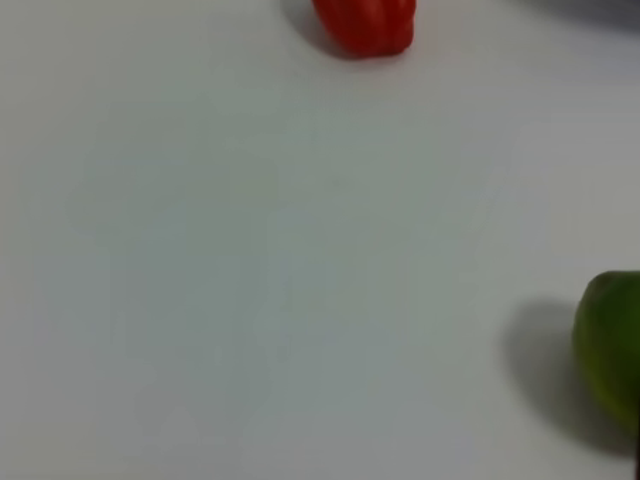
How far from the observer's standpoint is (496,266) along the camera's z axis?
441 mm

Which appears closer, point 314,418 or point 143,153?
point 314,418

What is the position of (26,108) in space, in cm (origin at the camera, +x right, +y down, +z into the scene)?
(-18.1, -8.1, 52.1)

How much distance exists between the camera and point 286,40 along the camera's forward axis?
1.851 ft

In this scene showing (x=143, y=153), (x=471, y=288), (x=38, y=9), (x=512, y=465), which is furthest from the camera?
(x=38, y=9)

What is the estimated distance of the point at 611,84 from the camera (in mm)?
531

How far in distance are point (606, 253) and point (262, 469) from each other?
0.208 meters

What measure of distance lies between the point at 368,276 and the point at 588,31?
24.7 centimetres

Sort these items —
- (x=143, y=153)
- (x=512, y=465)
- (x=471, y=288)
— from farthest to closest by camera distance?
(x=143, y=153), (x=471, y=288), (x=512, y=465)

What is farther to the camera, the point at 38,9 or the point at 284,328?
the point at 38,9

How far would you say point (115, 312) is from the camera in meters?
0.422

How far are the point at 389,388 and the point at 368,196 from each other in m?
0.120

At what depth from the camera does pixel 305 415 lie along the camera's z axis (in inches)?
15.20

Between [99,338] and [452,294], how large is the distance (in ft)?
0.572

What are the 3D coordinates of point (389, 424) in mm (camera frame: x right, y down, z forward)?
(30, 81, 384)

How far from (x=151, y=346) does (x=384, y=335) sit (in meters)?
0.112

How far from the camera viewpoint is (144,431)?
0.381 metres

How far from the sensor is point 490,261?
17.43 inches

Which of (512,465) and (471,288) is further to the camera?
(471,288)

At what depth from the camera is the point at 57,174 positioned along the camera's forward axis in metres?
0.484

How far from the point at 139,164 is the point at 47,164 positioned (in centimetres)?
5.3

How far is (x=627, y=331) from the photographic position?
355 mm

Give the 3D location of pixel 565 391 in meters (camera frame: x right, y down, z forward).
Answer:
(0.110, 0.068, 0.396)
